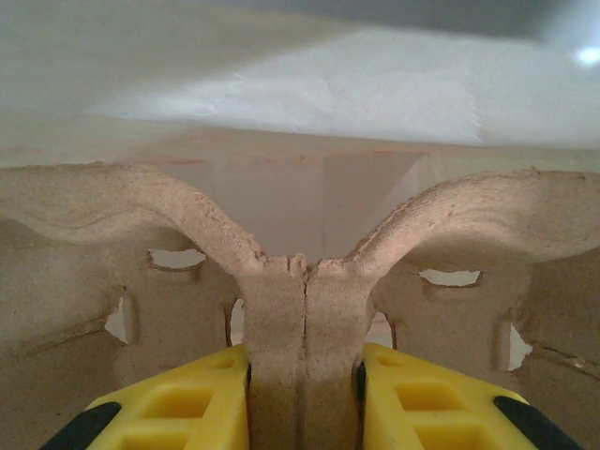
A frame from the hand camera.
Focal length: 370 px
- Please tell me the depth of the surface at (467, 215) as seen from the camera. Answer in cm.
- 8 cm
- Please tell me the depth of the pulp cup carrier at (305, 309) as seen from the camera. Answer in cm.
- 7 cm
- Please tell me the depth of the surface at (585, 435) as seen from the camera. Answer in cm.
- 11 cm
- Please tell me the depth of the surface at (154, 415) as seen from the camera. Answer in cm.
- 6 cm
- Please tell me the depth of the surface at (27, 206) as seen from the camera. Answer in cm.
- 8 cm
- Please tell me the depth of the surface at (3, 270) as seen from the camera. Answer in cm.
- 10 cm
